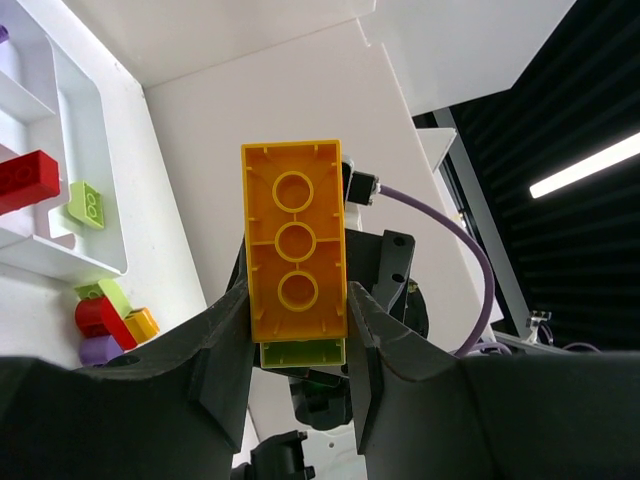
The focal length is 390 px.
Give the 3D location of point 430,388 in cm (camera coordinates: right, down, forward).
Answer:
(1.2, 1.6, 4.4)

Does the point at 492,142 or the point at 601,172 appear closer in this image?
the point at 601,172

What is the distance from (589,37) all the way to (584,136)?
57.0 cm

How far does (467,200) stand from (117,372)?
350.6 cm

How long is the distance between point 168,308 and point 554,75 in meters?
2.895

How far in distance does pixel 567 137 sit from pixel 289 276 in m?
3.027

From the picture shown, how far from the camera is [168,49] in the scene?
77.7 cm

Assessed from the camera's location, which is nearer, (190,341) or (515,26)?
(190,341)

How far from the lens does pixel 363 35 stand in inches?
34.47

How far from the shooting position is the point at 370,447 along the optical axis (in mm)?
79

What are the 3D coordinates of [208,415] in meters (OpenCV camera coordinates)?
(-0.023, 0.035, 0.079)

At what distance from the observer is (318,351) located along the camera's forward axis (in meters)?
0.137

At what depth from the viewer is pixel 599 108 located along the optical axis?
2322 millimetres

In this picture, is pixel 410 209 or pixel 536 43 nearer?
pixel 410 209

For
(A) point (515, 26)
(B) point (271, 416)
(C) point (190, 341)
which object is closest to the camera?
(C) point (190, 341)

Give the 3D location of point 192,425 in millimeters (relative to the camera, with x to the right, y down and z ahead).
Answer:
(-23, 32, 70)

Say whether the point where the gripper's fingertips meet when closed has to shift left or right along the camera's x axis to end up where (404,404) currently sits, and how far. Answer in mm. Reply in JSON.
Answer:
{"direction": "right", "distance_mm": 16}

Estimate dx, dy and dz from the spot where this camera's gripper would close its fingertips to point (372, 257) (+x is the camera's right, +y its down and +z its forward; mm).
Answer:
(38, -9, 96)

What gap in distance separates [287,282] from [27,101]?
0.388 meters

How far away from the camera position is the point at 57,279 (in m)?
0.369

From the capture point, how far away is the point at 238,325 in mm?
110

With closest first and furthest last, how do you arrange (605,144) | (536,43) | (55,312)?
1. (55,312)
2. (536,43)
3. (605,144)

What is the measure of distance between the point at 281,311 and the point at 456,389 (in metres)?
0.092

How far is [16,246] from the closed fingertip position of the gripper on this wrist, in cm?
27.0

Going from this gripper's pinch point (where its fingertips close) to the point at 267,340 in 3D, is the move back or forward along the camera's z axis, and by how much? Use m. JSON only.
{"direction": "back", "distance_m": 0.024}

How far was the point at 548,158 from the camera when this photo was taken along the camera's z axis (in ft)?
9.020

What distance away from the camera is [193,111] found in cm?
87.1
